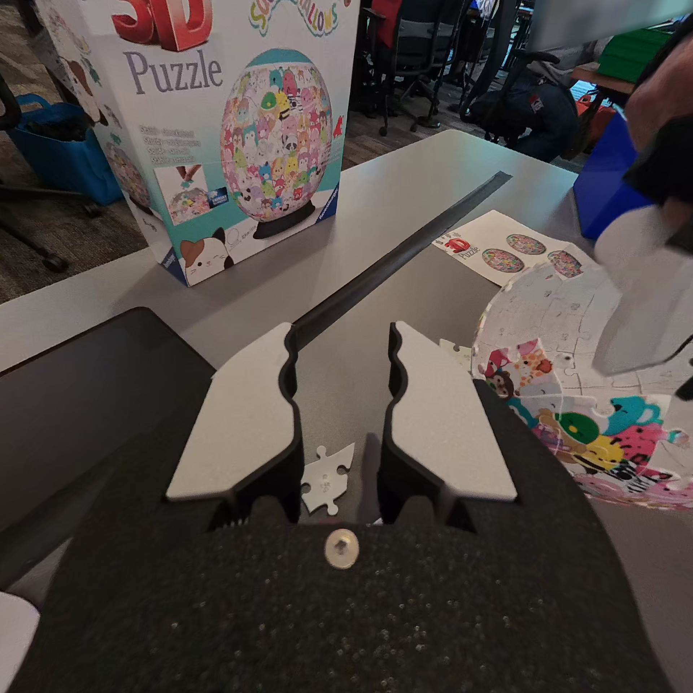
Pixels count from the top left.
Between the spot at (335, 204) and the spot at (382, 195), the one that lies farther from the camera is the spot at (382, 195).
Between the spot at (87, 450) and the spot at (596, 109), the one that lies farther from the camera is the spot at (596, 109).
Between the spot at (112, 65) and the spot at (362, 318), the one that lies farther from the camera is the spot at (362, 318).
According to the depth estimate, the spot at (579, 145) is 195.1 centimeters from the camera.
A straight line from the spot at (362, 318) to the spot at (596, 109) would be 274.5 centimeters long.
